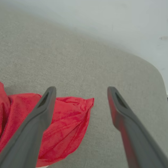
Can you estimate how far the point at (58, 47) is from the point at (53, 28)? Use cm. 8
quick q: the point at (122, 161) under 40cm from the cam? Yes.
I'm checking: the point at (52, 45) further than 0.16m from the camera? Yes.
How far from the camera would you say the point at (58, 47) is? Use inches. 14
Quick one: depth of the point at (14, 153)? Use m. 0.06
